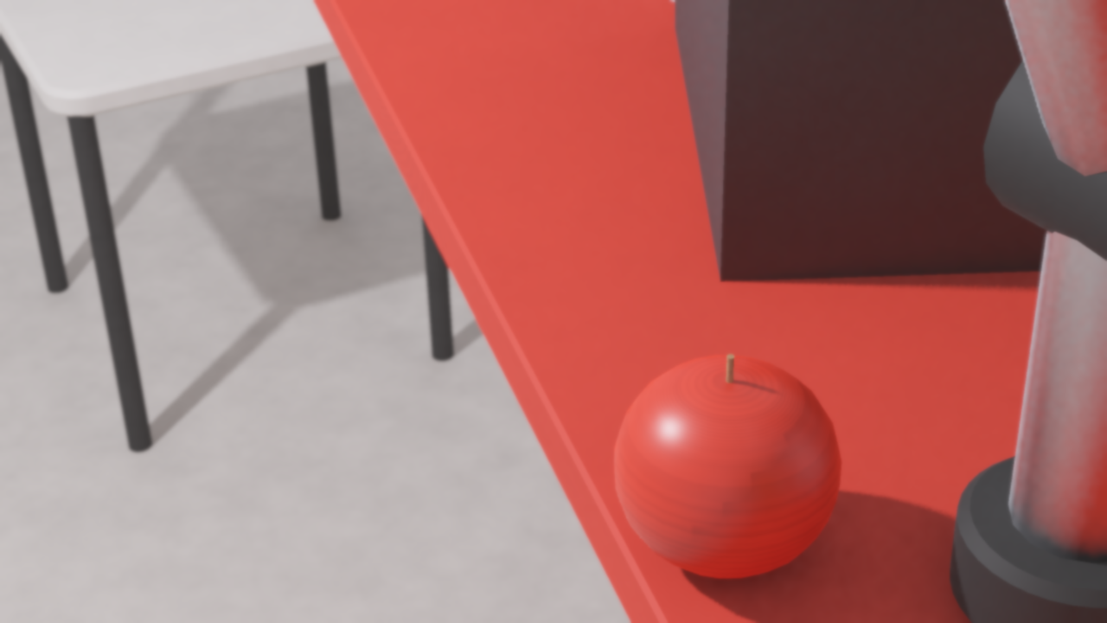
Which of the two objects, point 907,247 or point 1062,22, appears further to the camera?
point 907,247

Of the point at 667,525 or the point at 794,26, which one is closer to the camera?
the point at 667,525

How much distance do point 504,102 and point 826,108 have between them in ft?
0.778

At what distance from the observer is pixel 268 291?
243.6 centimetres

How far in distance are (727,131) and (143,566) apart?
1359mm

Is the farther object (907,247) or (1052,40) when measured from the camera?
(907,247)

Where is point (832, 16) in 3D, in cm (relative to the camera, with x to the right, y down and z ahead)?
(11.1, -11.8, 75.2)

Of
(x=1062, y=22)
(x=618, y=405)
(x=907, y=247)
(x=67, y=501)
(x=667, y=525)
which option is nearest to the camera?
(x=1062, y=22)

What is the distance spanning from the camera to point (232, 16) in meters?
2.047

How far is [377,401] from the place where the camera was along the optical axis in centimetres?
223.0

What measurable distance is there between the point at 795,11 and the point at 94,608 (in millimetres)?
1385

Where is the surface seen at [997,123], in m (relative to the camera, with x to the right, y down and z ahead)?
(0.132, -0.056, 0.560)

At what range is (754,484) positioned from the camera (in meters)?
0.617

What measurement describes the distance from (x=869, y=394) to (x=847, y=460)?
4.4 centimetres

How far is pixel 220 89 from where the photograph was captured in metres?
2.921

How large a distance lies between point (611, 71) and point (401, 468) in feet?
3.889

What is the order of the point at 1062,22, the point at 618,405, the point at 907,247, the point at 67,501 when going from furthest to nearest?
the point at 67,501, the point at 907,247, the point at 618,405, the point at 1062,22

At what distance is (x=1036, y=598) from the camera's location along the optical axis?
1.986ft

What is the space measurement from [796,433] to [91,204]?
1.472 m

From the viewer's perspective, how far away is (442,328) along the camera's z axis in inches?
89.29

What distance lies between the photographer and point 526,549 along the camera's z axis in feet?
6.565

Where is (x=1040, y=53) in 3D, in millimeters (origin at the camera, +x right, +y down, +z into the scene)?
(131, -69, 505)

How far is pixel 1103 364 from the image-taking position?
0.570 m
